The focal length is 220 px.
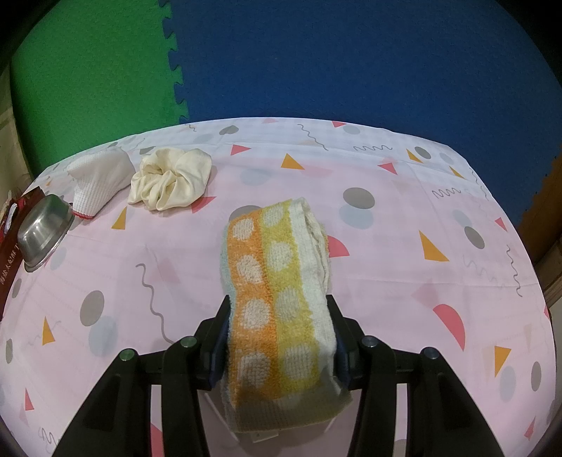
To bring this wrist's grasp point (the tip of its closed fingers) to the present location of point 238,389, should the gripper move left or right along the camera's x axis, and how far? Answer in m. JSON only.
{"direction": "left", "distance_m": 0.017}

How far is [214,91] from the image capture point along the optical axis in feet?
1.000

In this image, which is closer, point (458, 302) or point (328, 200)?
point (458, 302)

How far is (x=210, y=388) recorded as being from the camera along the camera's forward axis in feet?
0.209

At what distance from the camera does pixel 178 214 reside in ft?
0.587

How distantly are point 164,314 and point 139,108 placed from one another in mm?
443

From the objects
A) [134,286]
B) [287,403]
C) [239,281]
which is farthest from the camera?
[134,286]

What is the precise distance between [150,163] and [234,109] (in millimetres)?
224

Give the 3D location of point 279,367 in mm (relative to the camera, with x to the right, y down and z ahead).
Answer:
(1, 51, 77)

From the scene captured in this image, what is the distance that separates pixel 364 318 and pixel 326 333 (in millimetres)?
48

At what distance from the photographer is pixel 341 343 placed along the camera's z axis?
0.247 feet

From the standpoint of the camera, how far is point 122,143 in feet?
1.083

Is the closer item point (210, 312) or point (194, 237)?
point (210, 312)

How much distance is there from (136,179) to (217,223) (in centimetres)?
11.5

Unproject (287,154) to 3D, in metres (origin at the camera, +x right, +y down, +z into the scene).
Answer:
(0.013, -0.105, 0.243)

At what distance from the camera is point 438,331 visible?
10.5 centimetres

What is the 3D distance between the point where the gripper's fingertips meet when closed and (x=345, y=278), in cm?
4.6

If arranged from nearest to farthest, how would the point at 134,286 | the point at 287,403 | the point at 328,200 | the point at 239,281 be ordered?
1. the point at 287,403
2. the point at 239,281
3. the point at 134,286
4. the point at 328,200

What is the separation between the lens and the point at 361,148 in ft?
0.851

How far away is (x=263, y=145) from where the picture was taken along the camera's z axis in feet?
0.846

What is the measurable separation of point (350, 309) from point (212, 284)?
0.088 meters

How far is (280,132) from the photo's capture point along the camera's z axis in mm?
284

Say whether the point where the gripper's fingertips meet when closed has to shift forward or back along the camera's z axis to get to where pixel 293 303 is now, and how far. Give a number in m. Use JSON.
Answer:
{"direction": "back", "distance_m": 0.036}

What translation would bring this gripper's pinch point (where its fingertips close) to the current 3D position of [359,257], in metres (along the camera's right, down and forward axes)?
(0.058, -0.025, 0.016)

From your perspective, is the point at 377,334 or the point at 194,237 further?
the point at 194,237

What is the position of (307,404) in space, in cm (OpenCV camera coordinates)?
(1.2, 6.7, 7.0)

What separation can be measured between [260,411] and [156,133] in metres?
0.445
